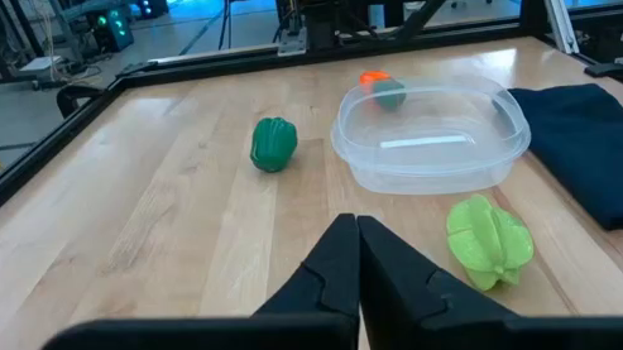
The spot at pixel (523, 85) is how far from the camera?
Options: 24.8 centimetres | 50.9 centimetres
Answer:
50.9 centimetres
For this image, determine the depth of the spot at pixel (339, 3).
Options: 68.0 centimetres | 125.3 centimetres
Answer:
68.0 centimetres
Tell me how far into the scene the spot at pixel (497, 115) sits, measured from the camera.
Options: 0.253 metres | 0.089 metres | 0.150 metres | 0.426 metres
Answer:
0.426 metres
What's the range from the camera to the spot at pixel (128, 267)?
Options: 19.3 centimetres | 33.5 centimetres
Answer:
33.5 centimetres
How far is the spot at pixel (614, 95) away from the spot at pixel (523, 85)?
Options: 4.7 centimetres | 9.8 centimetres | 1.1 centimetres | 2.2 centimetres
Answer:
9.8 centimetres
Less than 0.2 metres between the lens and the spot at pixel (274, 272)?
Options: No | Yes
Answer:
No
